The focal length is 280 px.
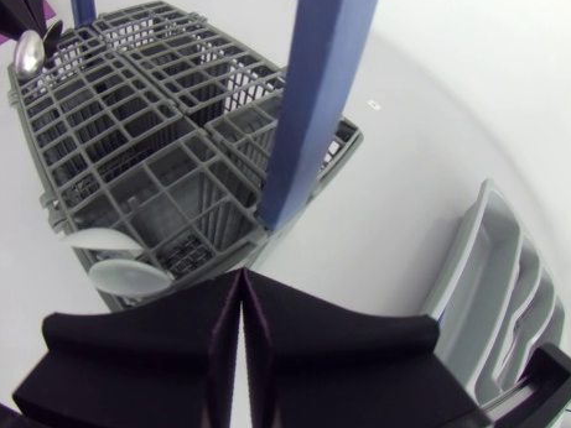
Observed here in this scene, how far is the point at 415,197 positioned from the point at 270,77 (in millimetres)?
236

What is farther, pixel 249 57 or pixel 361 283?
pixel 361 283

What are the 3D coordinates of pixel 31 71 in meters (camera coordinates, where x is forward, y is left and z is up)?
(0.111, 0.166, 0.096)

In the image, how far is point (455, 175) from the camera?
363 mm

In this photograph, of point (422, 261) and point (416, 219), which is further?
point (416, 219)

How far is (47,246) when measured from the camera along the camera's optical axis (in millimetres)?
176

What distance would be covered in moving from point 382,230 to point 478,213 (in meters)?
0.116

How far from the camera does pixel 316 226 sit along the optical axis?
25.7cm

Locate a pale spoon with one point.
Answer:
(128,267)

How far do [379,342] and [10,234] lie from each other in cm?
29.1

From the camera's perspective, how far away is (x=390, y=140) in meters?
0.350

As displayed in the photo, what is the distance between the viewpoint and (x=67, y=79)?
121 millimetres

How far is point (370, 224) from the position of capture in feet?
0.907

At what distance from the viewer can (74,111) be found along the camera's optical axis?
0.113 meters

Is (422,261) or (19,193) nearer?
(19,193)

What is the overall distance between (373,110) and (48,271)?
42.6cm

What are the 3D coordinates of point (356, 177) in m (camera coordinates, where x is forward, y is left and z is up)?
(0.299, -0.077, 0.039)

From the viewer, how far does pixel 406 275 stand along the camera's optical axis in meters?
0.261
